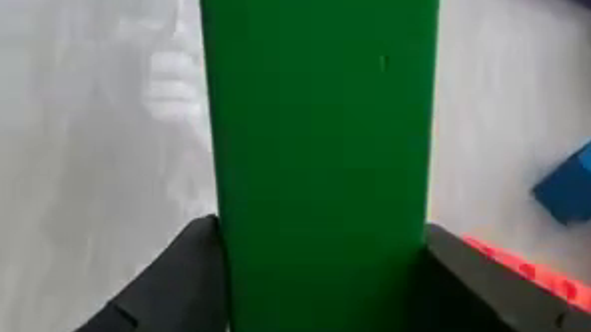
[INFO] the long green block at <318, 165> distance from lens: 8.9 centimeters.
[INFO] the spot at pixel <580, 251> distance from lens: 28.0 centimeters.
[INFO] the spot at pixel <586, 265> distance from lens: 27.8 centimeters.
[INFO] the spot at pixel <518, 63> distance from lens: 32.2 centimeters.
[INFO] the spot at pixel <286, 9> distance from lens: 8.0 centimeters.
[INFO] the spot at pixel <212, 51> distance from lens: 8.1 centimeters.
